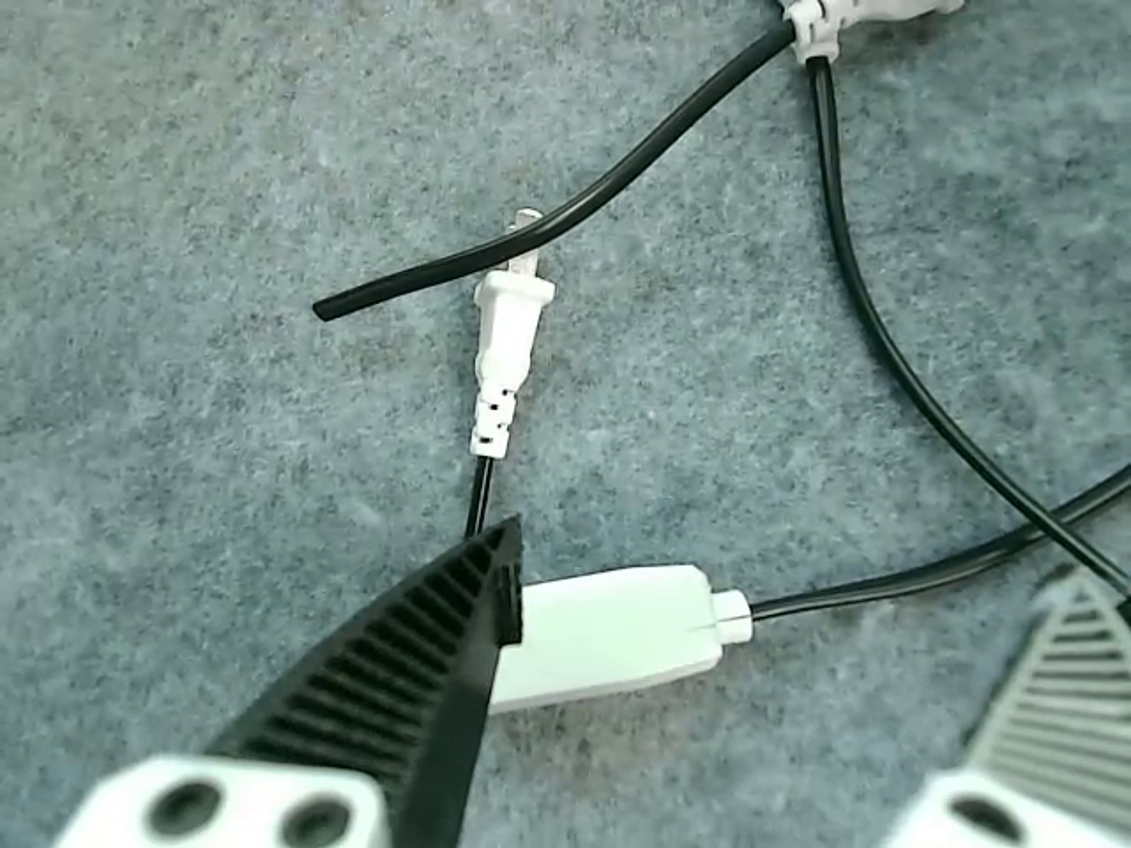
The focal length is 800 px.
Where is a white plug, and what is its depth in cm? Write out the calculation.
Position in the image: (513, 295)
Edge pixels: (471, 433), (526, 255)
Span in pixels = sqrt((526 - 471)^2 + (433 - 255)^2) = 186 px
Real span: about 3.9 cm
Distance from the camera = focal length * real span / span in pixels = 800 * 3.9 / 186 = 16.8 cm
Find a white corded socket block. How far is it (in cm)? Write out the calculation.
Position in the image: (630, 628)
Edge pixels: (606, 573), (626, 692)
Span in pixels = sqrt((626 - 606)^2 + (692 - 573)^2) = 121 px
Real span: about 2.1 cm
Distance from the camera = focal length * real span / span in pixels = 800 * 2.1 / 121 = 13.9 cm
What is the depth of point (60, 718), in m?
0.18
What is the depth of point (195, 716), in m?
0.18
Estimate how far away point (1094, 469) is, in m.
0.16
